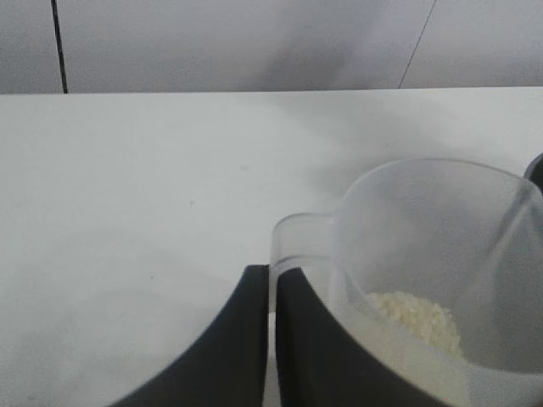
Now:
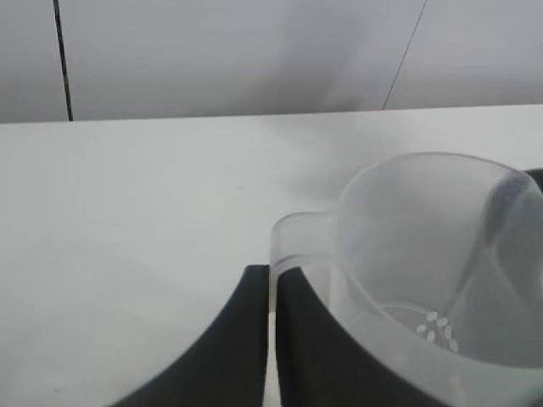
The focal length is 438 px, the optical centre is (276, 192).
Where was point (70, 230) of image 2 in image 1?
[55, 204]
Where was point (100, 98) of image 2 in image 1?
[97, 70]
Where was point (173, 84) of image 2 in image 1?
[175, 56]
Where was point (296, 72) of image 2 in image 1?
[306, 47]
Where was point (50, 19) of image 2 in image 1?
out of view
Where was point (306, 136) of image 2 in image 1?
[315, 113]
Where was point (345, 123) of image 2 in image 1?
[357, 101]
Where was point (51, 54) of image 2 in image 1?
[44, 19]
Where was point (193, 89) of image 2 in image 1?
[196, 62]
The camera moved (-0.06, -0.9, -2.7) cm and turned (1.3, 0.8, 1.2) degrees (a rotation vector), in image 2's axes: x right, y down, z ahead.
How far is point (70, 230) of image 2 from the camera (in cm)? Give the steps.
Match in image 1: (55, 204)
Lens distortion: small
Without the rotation = (55, 204) rotated by (-1.3, -0.8, -1.2) degrees = (47, 219)
Parallax in x = 47 − 70 = -23 px
Pixels from centre = 47 − 276 = -229 px
Depth = (focal length × move right − pixels from centre × move ahead) ÷ parallax = (438 × (-0.06) − (-229) × (-2.7)) ÷ (-23) = (-26.28 − 618.3) ÷ (-23) = -644.58 ÷ (-23) = 28.0 cm
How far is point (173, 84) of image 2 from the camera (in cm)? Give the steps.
Match in image 1: (175, 56)
Lens distortion: small
Without the rotation = (175, 56) rotated by (-1.3, -0.8, -1.2) degrees = (167, 69)
Parallax in y = 69 − 84 = -15 px
Pixels from centre = 69 − 192 = -123 px
Depth = (focal length × move down − pixels from centre × move ahead) ÷ parallax = (438 × (-0.9) − (-123) × (-2.7)) ÷ (-15) = (-394.2 − 332.1) ÷ (-15) = -726.3 ÷ (-15) = 48.4 cm
